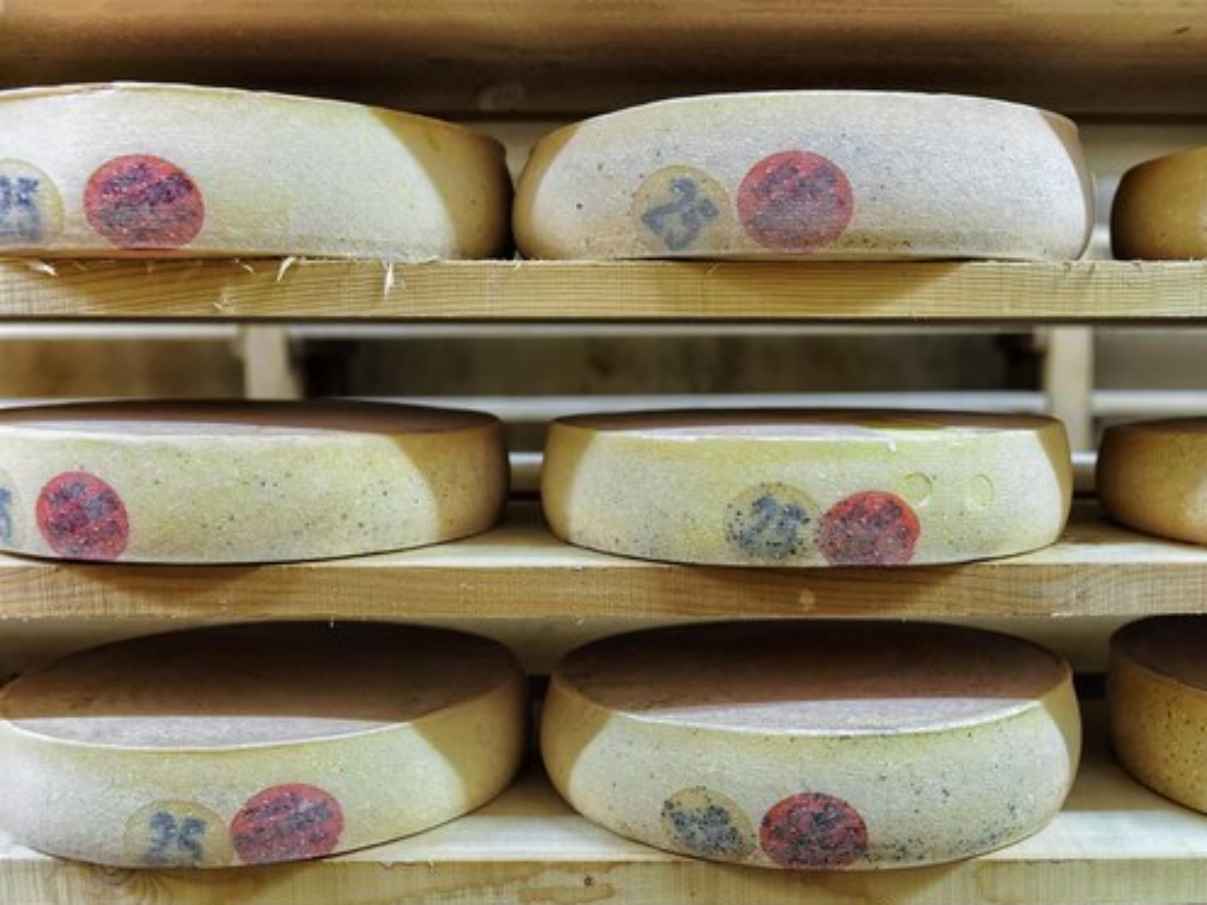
What is the distance between the camera and the red circular stamp @ (144, 203) in cm? Tell me briefly.

93.3 cm or so.

What's the red circular stamp @ (144, 203)'s width in cm? Tell me briefly.

6.7 cm

how long is the yellow cheese crust @ (806, 183) actually, not in the image
Report lengths in cm. Tell me briefly.

32.0 cm end to end.

